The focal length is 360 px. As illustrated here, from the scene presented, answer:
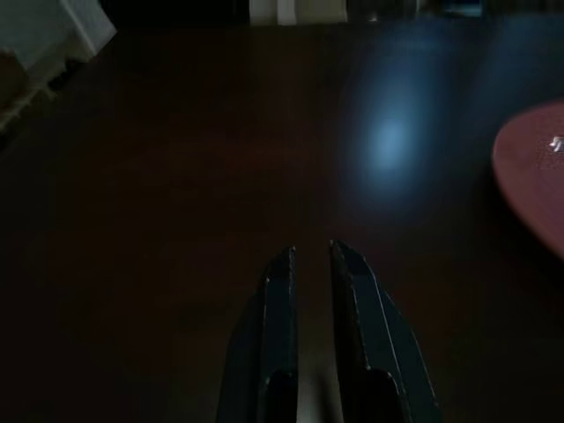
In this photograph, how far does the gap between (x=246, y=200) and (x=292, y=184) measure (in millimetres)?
33

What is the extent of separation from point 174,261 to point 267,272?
0.129m

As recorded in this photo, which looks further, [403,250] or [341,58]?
[341,58]

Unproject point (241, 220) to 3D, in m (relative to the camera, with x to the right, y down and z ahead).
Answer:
(-0.027, 0.005, 0.226)

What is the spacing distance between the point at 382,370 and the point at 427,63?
37.9 cm

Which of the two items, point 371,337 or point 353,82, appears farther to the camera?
point 353,82

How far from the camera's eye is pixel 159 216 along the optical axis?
23.3cm

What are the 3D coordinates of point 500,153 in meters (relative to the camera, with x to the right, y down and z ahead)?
(0.141, -0.039, 0.239)

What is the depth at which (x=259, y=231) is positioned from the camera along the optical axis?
220mm

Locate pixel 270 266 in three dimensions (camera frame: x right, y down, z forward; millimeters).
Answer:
(-4, 14, 96)

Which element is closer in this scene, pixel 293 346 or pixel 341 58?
pixel 293 346

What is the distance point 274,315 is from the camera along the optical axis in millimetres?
77

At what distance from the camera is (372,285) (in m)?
0.083

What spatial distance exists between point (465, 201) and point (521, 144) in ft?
0.224

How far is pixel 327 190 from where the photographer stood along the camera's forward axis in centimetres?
24.3

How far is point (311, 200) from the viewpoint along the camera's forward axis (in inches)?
9.32

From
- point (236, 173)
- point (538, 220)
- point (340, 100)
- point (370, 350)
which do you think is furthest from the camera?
point (340, 100)

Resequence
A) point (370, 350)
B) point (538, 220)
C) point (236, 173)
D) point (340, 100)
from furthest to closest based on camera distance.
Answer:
point (340, 100)
point (236, 173)
point (538, 220)
point (370, 350)

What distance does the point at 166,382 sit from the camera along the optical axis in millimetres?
159

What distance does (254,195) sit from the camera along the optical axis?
0.796 feet

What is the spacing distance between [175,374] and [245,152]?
165 millimetres

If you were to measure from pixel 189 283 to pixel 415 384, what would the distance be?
0.151 meters

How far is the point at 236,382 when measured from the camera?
2.62 inches
